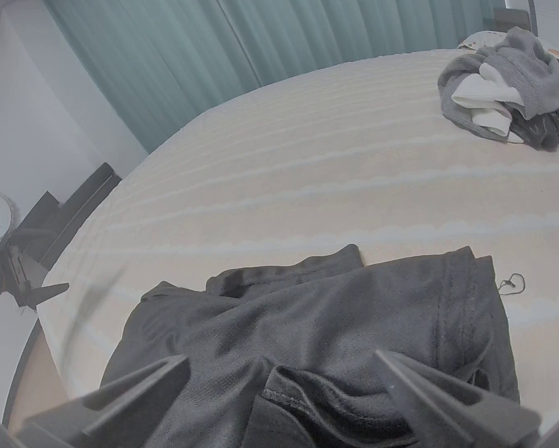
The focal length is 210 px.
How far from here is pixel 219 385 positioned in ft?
0.34

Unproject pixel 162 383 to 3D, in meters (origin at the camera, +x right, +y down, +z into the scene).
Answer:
(-0.044, 0.058, 0.059)

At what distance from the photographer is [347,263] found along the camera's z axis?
15.1 cm

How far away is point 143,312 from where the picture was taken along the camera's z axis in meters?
0.16

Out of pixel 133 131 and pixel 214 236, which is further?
pixel 133 131

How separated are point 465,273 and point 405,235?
64 mm

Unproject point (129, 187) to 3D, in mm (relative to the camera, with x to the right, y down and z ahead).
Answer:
(-566, -150, 705)

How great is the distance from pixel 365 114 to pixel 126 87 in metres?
2.40

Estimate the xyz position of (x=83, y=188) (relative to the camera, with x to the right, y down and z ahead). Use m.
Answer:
(-1.940, -0.412, 1.646)

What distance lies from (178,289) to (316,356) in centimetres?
13.5

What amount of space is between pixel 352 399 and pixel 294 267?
0.350ft

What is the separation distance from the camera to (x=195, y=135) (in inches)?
32.02

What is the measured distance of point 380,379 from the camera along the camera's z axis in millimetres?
76

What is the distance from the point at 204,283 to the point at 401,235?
194 millimetres

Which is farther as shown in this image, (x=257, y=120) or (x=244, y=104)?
(x=244, y=104)

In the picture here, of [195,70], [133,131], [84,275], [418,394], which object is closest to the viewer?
[418,394]

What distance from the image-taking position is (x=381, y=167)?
0.769 feet

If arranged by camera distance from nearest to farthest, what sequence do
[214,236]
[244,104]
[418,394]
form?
1. [418,394]
2. [214,236]
3. [244,104]

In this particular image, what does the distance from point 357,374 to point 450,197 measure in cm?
17.9

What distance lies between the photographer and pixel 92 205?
1710 millimetres

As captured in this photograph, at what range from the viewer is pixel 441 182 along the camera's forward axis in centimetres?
18.5

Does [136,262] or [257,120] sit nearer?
[136,262]

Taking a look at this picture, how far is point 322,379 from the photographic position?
0.09m
